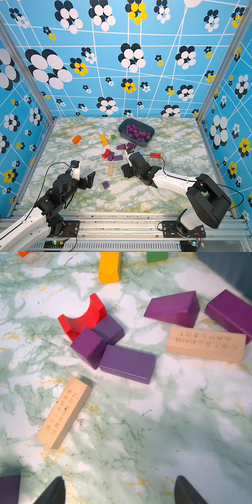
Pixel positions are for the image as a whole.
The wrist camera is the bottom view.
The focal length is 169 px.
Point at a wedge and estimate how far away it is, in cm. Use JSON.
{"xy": [175, 307], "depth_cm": 20.0}
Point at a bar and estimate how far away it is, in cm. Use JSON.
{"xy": [235, 314], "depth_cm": 18.7}
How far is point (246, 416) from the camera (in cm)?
16.6
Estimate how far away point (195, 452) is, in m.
0.165
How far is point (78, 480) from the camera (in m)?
0.178
